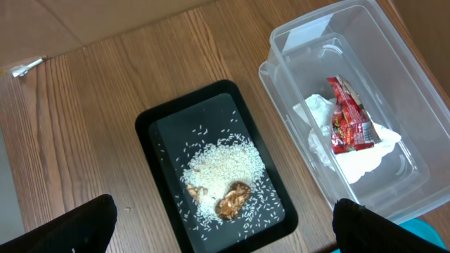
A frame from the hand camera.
the brown food scrap near (230, 204) distance along gripper axis - 21 centimeters
the red wrapper near (354, 133) forward offset from the jaw tips along the approach axis - 25 centimeters
hand lateral shift for the red wrapper near (354, 133) - 20 centimeters right
